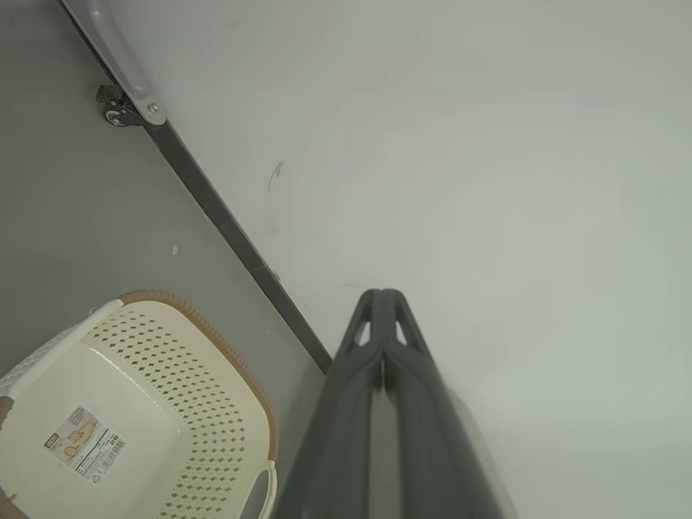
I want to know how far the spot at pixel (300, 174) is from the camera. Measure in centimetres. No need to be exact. 55 cm.
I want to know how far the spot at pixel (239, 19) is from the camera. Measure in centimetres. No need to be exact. 45 cm.
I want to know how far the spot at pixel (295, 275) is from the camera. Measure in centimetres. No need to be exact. 66 cm.
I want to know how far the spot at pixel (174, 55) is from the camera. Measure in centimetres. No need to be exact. 50 cm.
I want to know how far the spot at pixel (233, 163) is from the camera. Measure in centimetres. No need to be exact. 58 cm.
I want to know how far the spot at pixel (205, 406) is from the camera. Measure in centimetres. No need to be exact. 47 cm.
